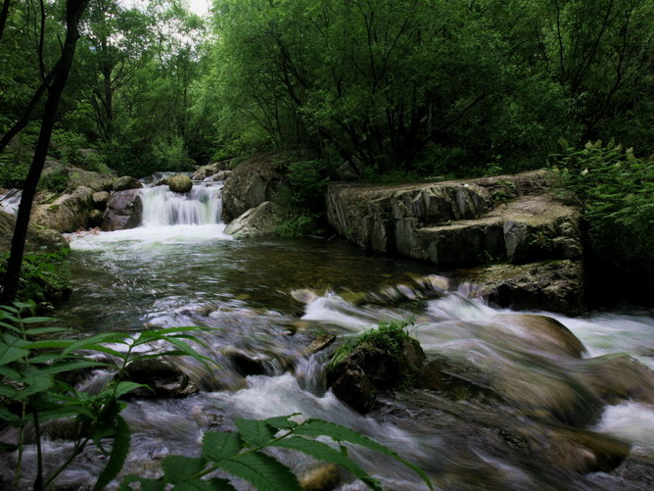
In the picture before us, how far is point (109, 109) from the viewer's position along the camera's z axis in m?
21.1

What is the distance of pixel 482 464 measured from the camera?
280 cm

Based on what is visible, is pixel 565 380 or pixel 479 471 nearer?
pixel 479 471

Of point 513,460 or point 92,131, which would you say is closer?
point 513,460

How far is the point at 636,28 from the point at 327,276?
11.2m

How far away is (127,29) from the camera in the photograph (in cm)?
2010

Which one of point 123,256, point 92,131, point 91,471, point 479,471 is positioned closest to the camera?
point 91,471

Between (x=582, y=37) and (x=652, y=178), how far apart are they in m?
6.66

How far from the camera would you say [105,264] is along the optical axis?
8128mm

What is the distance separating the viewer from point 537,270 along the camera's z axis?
6.38 meters

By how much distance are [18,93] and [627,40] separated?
46.3 feet

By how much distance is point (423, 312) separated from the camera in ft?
19.3

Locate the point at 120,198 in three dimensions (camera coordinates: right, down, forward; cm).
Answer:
(-841, -192, 1501)

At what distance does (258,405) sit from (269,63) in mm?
11953

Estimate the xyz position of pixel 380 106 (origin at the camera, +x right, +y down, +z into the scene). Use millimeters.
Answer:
(1531, -4001, 10683)

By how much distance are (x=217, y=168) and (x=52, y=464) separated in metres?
20.4

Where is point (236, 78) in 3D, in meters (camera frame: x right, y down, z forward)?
(-3.25, -5.98, 13.26)

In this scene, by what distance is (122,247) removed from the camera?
34.3 feet

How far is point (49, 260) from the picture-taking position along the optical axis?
5222 millimetres

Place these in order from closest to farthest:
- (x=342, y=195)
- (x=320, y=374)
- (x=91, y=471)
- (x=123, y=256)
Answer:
(x=91, y=471) → (x=320, y=374) → (x=123, y=256) → (x=342, y=195)

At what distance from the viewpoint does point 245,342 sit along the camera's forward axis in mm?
4340

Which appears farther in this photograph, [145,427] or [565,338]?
[565,338]

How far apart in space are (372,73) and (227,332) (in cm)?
906
